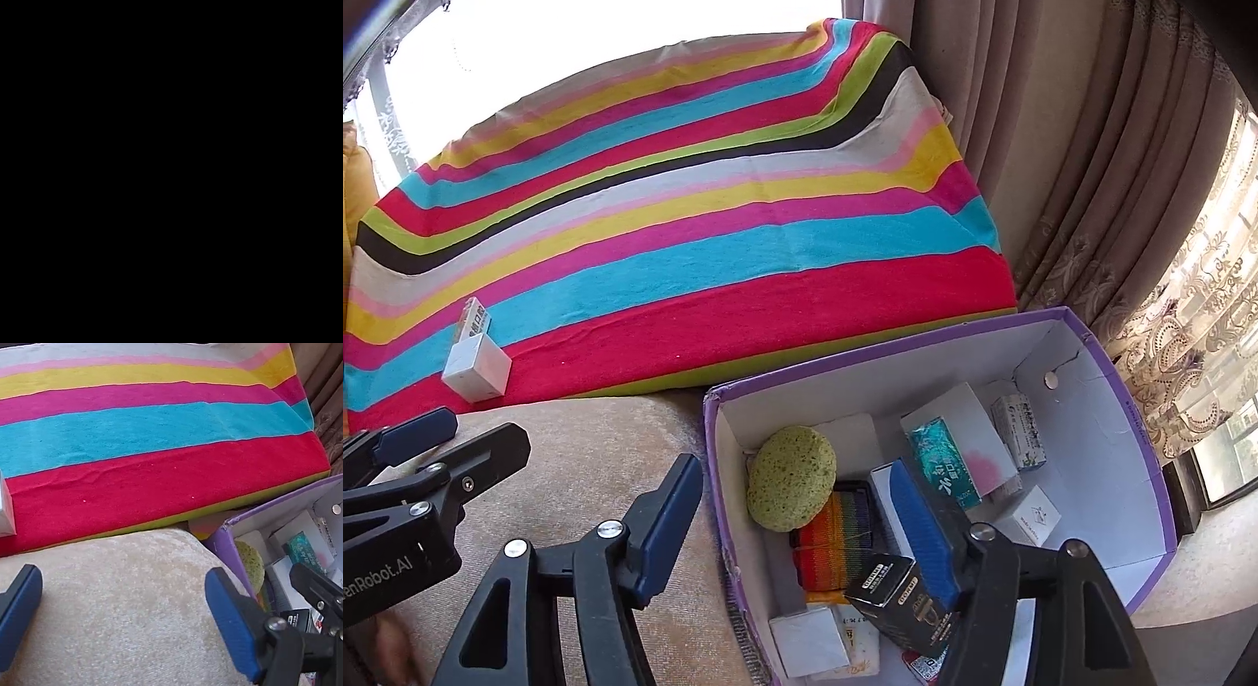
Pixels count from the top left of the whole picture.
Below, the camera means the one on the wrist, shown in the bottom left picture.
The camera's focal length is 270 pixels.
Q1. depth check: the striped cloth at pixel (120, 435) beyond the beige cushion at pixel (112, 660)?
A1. yes

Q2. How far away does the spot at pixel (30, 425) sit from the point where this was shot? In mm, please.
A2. 207 millimetres

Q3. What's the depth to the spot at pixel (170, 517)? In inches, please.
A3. 8.3 inches

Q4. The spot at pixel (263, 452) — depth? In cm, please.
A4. 28.8 centimetres

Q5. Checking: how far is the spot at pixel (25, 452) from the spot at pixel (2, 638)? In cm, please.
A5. 17.4 centimetres

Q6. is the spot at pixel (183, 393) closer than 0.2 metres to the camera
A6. no

